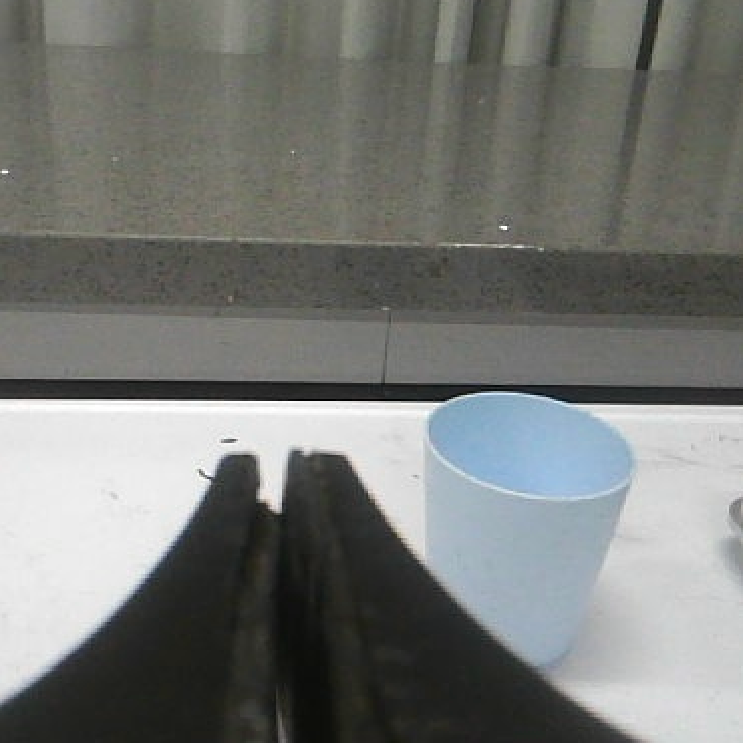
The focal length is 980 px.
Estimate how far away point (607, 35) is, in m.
1.14
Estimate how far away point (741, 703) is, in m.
0.36
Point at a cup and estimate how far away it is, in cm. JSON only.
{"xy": [528, 514], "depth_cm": 33.4}
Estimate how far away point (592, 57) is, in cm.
115.7
